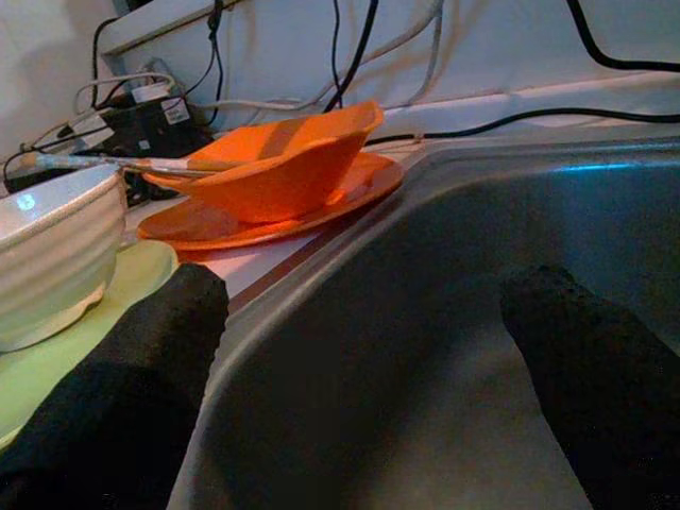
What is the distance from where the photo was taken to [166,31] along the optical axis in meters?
0.639

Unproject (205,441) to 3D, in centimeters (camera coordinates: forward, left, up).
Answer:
(17.1, 5.3, -7.7)

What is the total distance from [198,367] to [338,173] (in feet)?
0.796

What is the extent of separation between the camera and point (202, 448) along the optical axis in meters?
0.168

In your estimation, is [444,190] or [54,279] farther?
[444,190]

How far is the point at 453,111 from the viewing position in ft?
1.409

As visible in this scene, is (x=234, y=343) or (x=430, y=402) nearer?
(x=234, y=343)

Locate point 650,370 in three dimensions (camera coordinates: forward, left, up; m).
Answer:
(0.064, -0.047, -0.018)

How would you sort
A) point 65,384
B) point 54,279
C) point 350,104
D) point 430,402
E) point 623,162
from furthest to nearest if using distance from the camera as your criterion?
point 350,104, point 430,402, point 623,162, point 54,279, point 65,384

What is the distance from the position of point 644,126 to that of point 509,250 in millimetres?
138

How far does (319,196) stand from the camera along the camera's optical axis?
31.5cm

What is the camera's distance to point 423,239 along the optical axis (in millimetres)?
322

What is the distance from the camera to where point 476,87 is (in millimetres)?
414

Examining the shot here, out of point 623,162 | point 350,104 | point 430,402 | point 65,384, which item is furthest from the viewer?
point 350,104

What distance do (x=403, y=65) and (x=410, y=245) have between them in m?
0.225

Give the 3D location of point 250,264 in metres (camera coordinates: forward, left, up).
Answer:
(0.282, 0.058, -0.010)

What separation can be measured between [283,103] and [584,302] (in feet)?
1.725

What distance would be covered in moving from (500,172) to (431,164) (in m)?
0.065

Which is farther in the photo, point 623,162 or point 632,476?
point 623,162

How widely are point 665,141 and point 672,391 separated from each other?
0.985 feet

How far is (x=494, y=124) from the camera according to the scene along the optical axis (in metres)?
0.407

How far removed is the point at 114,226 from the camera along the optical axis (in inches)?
8.82

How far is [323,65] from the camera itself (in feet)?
1.581
